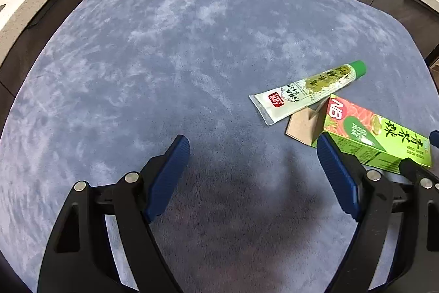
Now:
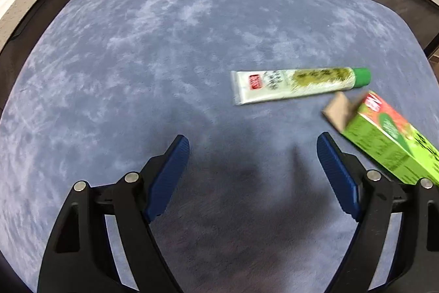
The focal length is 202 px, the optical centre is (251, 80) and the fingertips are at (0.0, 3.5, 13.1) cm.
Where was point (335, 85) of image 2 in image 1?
[341, 83]
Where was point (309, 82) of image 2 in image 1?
[321, 87]
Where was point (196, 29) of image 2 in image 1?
[213, 27]
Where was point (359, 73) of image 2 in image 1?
[357, 68]
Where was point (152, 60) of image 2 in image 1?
[172, 53]
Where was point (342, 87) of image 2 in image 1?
[346, 83]
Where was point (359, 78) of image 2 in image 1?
[358, 72]
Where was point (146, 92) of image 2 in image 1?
[167, 81]
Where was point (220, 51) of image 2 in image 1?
[235, 49]
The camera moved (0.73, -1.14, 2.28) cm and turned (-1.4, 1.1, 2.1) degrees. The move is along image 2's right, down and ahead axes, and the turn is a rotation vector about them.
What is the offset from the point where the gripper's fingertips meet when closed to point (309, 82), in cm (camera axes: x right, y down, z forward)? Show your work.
Match in image 1: (321, 87)
Lens distortion: too large to triangulate
Estimated depth ≈ 17.5 cm
Right of the camera = (x - centre x) · depth / focal length = (309 - 251) · 17.5 / 202 = 5.0 cm
Down from the camera = (y - centre y) · depth / focal length = (82 - 80) · 17.5 / 202 = 0.2 cm
From the fingertips = (right, down, depth) - fingertips = (5.0, 0.2, 17.5) - (0.0, 3.5, 13.1) = (5.0, -3.3, 4.4) cm
If I closed now, would that point be between the fingertips? no
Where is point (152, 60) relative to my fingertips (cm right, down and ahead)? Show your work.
Match in image 1: (172, 53)
Lens distortion: too large to triangulate
Estimated depth ≈ 18.3 cm
Right of the camera ≈ -9.9 cm
Down from the camera ≈ -2.0 cm
From the fingertips = (right, down, depth) - fingertips = (-9.9, -2.0, 18.3) - (0.0, 3.5, 13.1) = (-9.9, -5.5, 5.2) cm
If I closed now, would that point be between the fingertips? no
